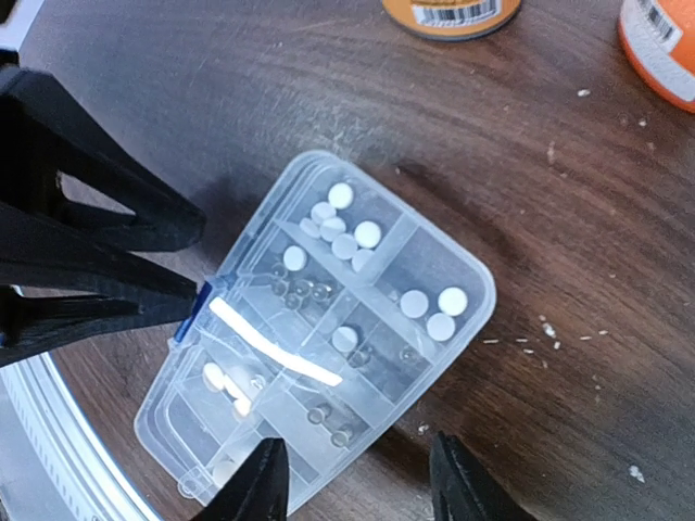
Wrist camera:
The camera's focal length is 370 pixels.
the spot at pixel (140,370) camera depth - 15.7 cm
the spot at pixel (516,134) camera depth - 10.2 cm
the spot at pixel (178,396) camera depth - 13.9 cm
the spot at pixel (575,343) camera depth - 9.3 cm
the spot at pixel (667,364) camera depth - 8.1 cm
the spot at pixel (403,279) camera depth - 10.9 cm
